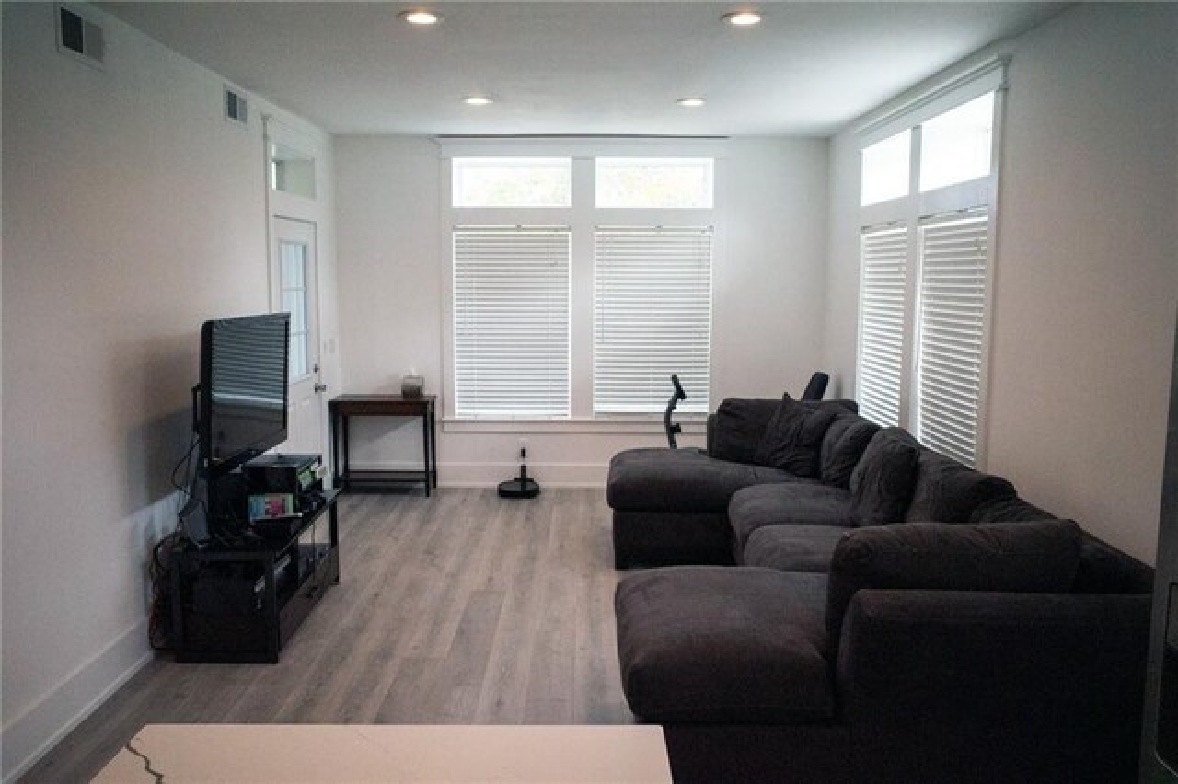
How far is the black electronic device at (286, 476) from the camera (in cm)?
419.5
